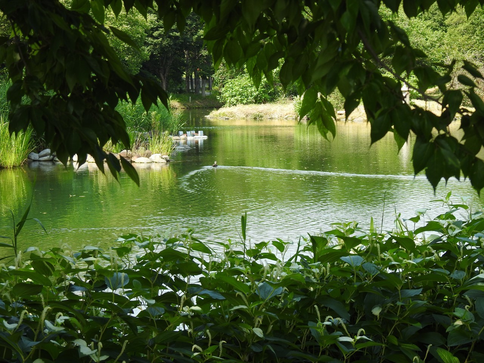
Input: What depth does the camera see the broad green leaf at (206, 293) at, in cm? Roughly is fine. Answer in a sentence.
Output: The distance between the lens and the broad green leaf at (206, 293) is 256 cm.
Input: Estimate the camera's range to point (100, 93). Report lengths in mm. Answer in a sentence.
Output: Looking through the camera, point (100, 93) is about 2560 mm away.
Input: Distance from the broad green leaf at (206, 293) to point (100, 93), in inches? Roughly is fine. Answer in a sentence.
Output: The segment joining point (100, 93) and the broad green leaf at (206, 293) has a length of 27 in.
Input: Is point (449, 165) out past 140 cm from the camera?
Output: Yes
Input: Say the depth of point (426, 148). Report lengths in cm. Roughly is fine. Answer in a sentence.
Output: Seen from the camera, point (426, 148) lies at a depth of 243 cm.
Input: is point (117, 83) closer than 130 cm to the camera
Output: No
